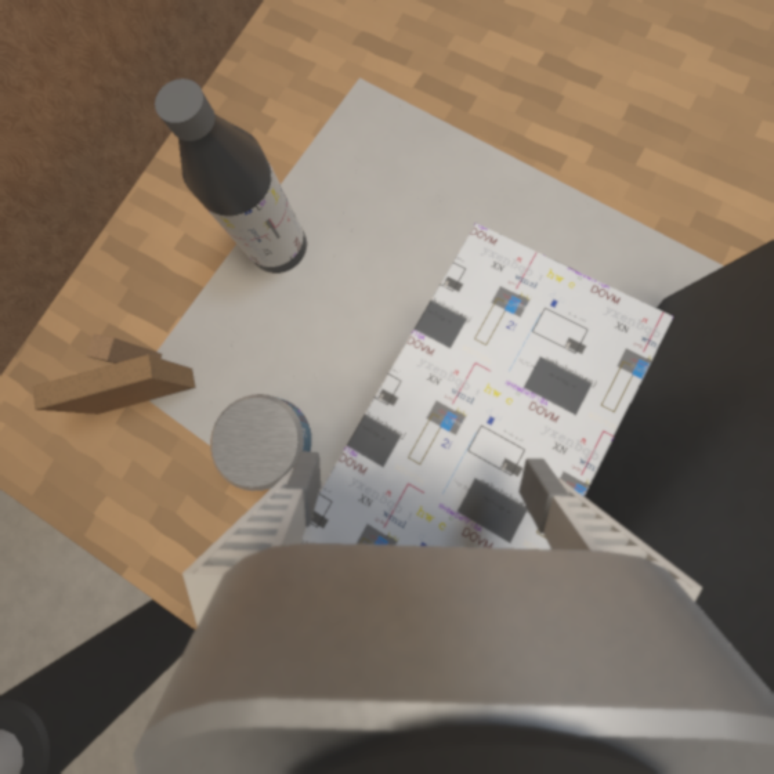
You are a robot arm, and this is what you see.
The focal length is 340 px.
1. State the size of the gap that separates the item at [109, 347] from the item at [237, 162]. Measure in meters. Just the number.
0.133
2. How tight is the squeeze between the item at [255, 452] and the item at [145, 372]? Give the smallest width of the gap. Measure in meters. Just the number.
0.052
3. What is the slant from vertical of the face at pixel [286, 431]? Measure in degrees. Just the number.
90
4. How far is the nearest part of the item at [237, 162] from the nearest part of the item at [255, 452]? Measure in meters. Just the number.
0.131
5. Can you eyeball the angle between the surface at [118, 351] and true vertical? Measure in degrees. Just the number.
1
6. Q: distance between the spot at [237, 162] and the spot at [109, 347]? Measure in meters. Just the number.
0.189
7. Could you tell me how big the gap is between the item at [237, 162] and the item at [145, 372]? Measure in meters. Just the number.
0.124
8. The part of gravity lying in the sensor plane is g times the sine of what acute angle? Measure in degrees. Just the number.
9
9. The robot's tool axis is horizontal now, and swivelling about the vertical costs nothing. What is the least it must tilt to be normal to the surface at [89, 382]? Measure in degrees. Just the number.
90
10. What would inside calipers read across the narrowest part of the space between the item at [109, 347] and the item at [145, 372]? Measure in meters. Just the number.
0.005
